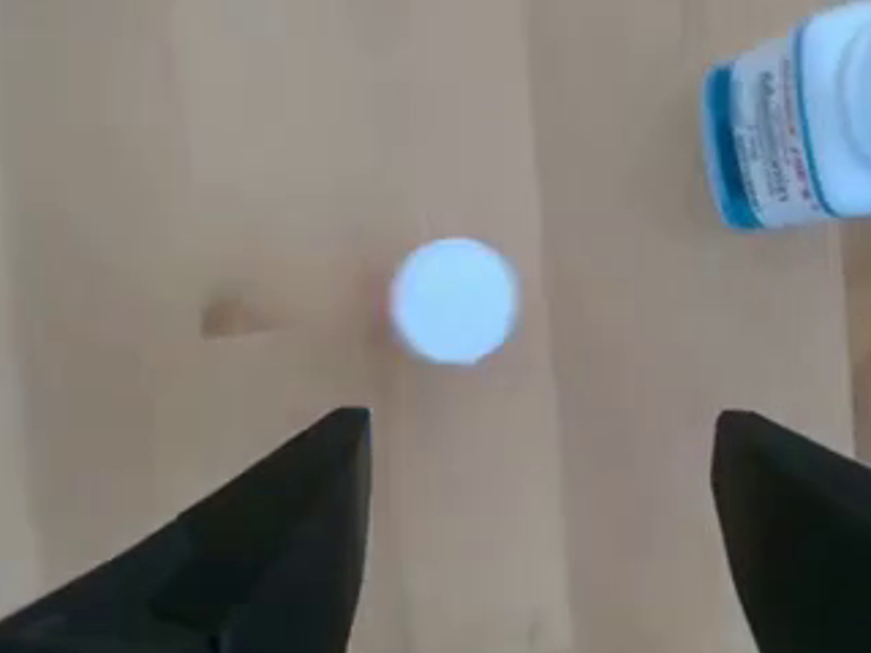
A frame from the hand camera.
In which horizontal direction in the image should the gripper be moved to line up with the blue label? right
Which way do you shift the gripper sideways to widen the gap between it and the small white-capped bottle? left
